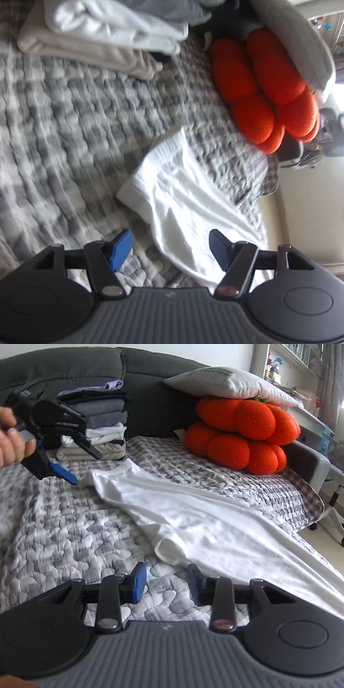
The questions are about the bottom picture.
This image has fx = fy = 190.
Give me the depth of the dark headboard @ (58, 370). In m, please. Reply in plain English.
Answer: The z-distance from the camera to the dark headboard @ (58, 370) is 0.476m.
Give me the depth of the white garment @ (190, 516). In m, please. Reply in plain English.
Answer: The z-distance from the camera to the white garment @ (190, 516) is 0.283m.
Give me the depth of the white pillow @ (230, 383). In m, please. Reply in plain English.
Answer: The z-distance from the camera to the white pillow @ (230, 383) is 0.423m.
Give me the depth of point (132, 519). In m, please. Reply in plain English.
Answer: The z-distance from the camera to point (132, 519) is 0.267m.
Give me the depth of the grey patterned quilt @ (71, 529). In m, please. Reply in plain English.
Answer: The z-distance from the camera to the grey patterned quilt @ (71, 529) is 0.227m.
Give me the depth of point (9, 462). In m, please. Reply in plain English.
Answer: The z-distance from the camera to point (9, 462) is 0.173m.
